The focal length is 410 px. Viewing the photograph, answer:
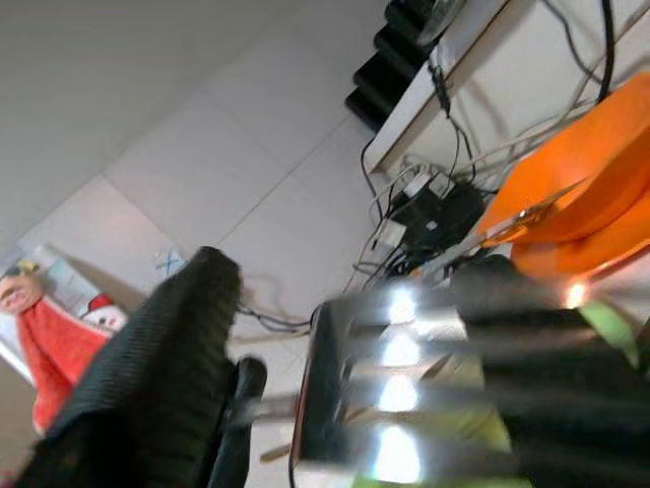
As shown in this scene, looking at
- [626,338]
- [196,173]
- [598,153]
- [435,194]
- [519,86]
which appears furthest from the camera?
[196,173]

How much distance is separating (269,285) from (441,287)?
74.7 centimetres

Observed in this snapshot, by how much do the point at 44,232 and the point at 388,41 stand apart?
0.757 meters

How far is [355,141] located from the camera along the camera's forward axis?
0.933 m

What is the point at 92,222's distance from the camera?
0.829 meters

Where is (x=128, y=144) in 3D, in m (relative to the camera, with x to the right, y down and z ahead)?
(-0.424, -0.200, 0.869)

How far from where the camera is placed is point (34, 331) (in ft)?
2.393

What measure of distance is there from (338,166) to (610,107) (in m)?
0.587

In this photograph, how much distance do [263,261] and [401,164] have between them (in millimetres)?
357

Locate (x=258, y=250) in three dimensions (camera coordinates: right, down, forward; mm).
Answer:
(-142, 26, 856)

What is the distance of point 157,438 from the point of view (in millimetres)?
60

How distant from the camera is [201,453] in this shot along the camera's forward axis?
66mm

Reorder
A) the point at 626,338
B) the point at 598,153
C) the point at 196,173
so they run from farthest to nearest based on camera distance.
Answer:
1. the point at 196,173
2. the point at 598,153
3. the point at 626,338

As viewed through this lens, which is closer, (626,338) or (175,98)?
(626,338)

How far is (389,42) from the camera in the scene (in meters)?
0.691

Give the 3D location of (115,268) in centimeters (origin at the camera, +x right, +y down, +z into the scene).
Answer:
(-42.4, 6.1, 81.5)

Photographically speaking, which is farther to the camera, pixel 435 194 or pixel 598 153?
pixel 435 194

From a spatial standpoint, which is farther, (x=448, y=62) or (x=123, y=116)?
(x=123, y=116)

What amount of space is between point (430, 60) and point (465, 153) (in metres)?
0.195

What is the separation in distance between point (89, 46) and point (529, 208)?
99.1 centimetres

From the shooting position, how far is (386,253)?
865mm

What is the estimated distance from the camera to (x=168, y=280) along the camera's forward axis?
8.4cm

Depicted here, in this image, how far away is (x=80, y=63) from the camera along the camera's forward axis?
890 mm
